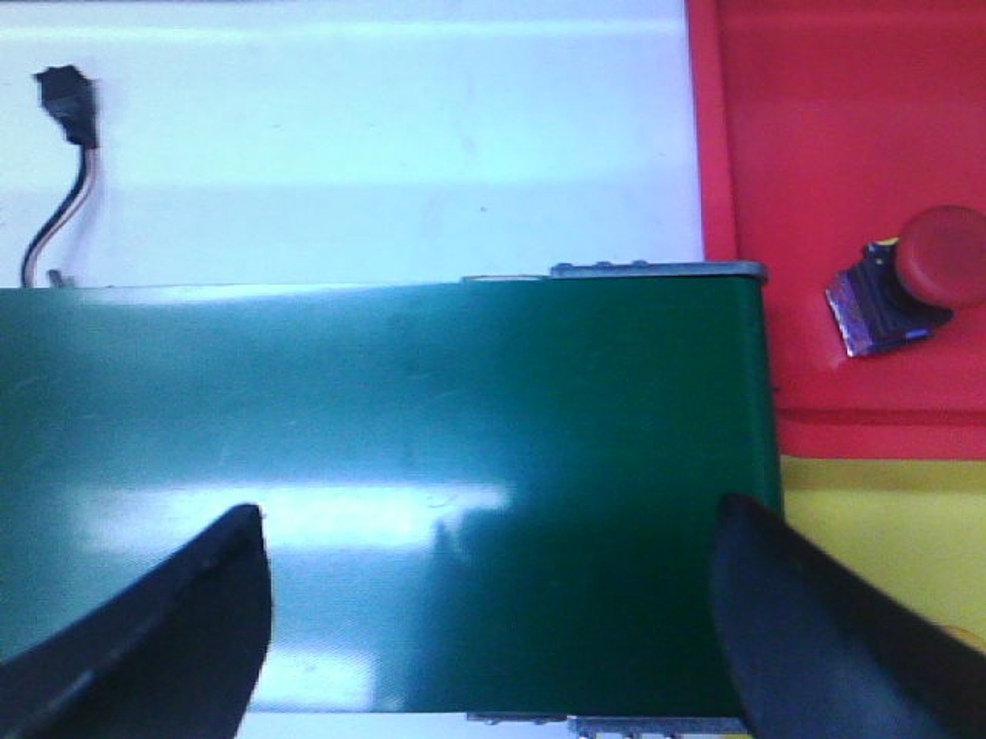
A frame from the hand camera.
If the gripper's fingertips are the origin and the axes are the camera's (x forward, y left, z up), what are the red button's coordinates in meters?
Answer: (0.152, -0.157, 0.070)
